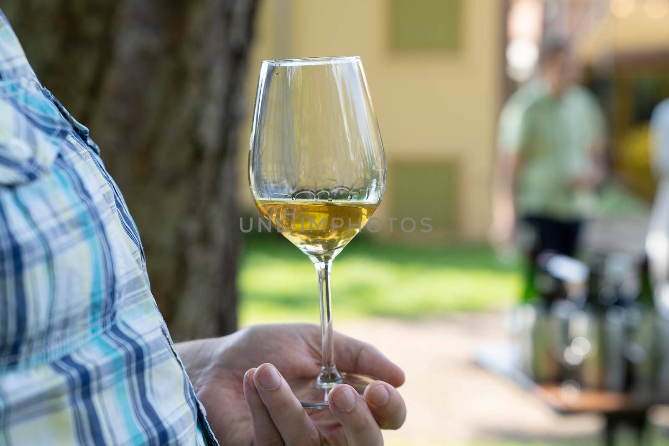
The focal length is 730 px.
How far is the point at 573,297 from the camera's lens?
2650 mm

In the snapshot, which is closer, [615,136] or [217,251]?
[217,251]

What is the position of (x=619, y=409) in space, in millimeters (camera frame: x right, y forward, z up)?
(891, 2293, -586)

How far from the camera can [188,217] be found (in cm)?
194

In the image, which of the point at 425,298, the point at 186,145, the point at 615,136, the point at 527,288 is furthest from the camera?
the point at 615,136

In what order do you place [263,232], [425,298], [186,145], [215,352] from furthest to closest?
1. [263,232]
2. [425,298]
3. [186,145]
4. [215,352]

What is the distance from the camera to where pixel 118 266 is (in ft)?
2.08

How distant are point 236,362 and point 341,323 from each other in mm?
4951

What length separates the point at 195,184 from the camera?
193 centimetres

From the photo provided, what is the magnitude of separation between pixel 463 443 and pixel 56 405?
3.27 meters

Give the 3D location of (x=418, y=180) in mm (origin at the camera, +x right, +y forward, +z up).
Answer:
(1283, 11148, 650)

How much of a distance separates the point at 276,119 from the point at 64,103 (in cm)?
114

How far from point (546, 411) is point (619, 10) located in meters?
9.39

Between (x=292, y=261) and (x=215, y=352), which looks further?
(x=292, y=261)

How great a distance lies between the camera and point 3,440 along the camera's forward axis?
1.75 ft

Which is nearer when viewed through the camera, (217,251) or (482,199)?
(217,251)

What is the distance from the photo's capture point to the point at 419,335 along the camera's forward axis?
5.72m

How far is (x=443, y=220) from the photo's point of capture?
36.4 ft

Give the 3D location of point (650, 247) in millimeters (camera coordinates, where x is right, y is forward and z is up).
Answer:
(1814, 4203, -139)

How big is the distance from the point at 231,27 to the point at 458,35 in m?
9.80

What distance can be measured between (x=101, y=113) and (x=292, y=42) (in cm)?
938

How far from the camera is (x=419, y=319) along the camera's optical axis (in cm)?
620

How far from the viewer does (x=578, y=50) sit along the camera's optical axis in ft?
38.8
